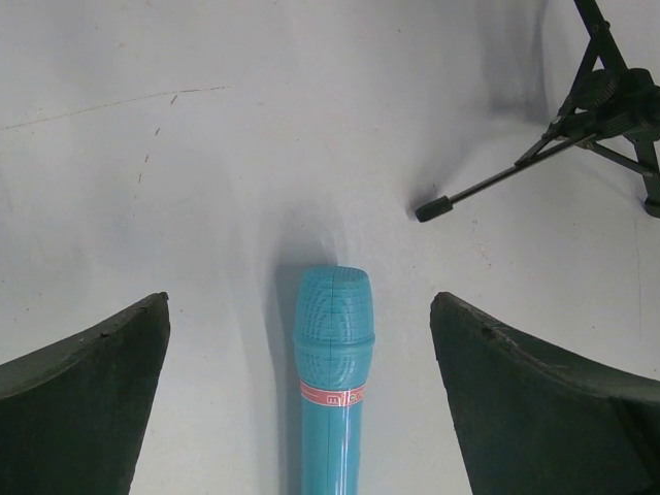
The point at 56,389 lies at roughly 7.8 cm from the camera.
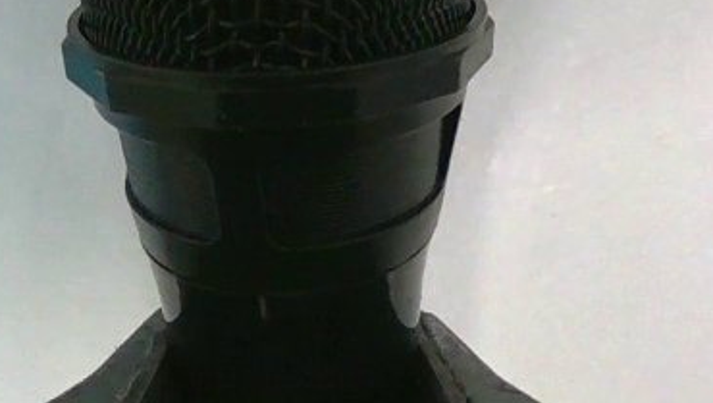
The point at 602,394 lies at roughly 19.2 cm from the camera.
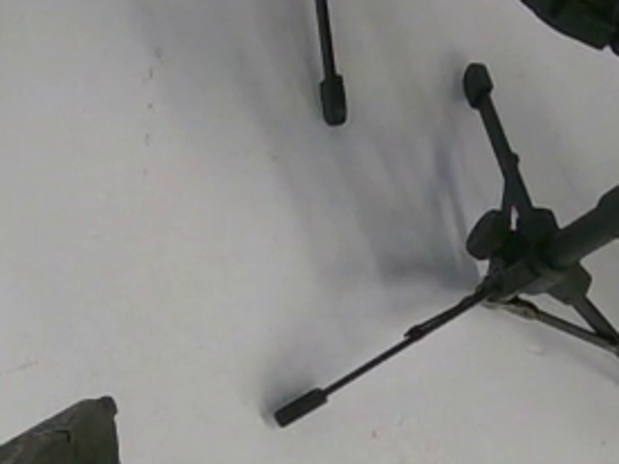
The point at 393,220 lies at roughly 44.4 cm from the camera.
